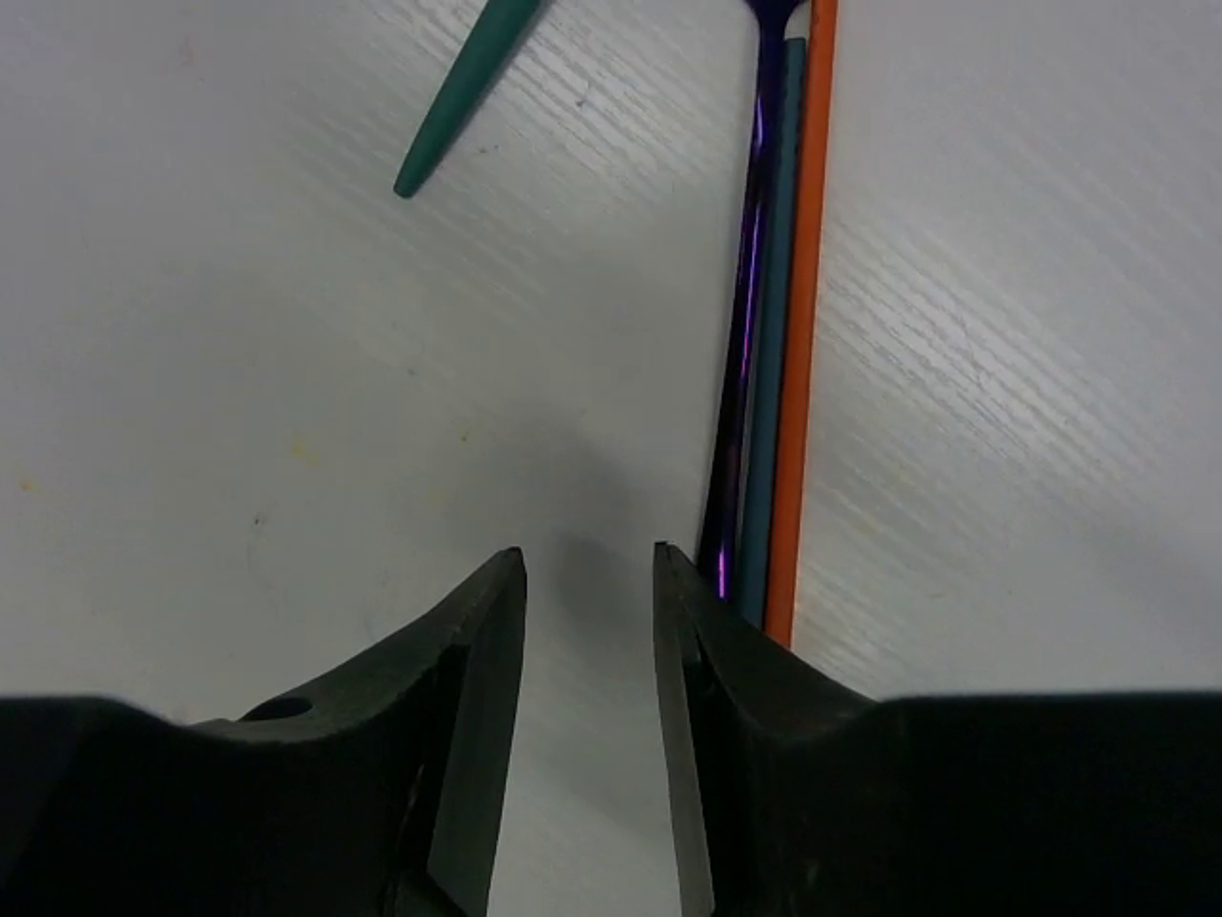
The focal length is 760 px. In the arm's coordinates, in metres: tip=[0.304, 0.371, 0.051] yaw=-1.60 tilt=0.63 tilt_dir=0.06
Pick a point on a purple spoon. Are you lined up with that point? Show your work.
Purple spoon: pixel (718, 535)
Where the gripper would land if lowered straight down: (596, 533)
Gap right in the image ≈ 0.027 m
Gap up in the image ≈ 0.000 m
Image right, in the arm's axes = (cos(yaw), sin(yaw)) = (cos(-1.60), sin(-1.60)) = (-0.029, -1.000)
Image up, in the arm's axes = (-sin(yaw), cos(yaw)) = (1.000, -0.029)
Move = gap right × image right + gap up × image up = 0.027 × (-0.029, -1.000) + 0.000 × (1.000, -0.029) = (-0.001, -0.027) m
New position = tip + move = (0.304, 0.371) + (-0.001, -0.027) = (0.303, 0.344) m
Distance to move = √((-0.001)² + (-0.027)²) = 0.027 m
Lined up (within 0.02 m)? 0.027 ≥ 0.02, so no
